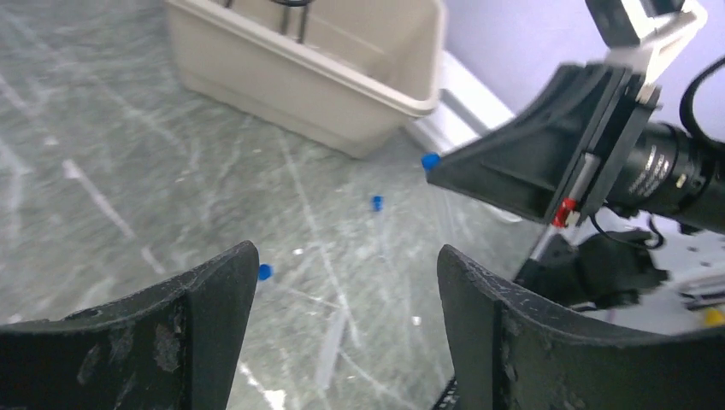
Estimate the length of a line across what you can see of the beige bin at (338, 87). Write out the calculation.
Physical span ~ 28.4 cm
Opposite edges: (181, 79), (438, 79)
Apparent span = 438 - 181 = 257 px
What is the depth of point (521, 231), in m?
0.57
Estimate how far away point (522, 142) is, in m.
0.23
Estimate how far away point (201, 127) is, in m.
0.42
